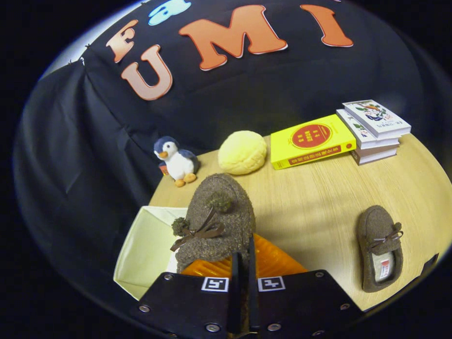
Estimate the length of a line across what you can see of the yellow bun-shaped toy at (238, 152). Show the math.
Physical span ≈ 16.0 cm
Edges: (217, 152), (267, 152)
Span in pixels = 267 − 217 = 50 px
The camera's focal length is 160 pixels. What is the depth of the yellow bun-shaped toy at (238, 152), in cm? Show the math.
Depth = focal length × physical span / span in pixels = 160 × 16.0 / 50 = 51.2 cm
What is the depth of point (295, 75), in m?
0.485
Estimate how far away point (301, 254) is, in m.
0.287
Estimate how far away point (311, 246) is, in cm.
29.1
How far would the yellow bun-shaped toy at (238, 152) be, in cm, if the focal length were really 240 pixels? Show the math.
Depth = focal length × physical span / span in pixels = 240 × 16.0 / 50 = 76.8 cm
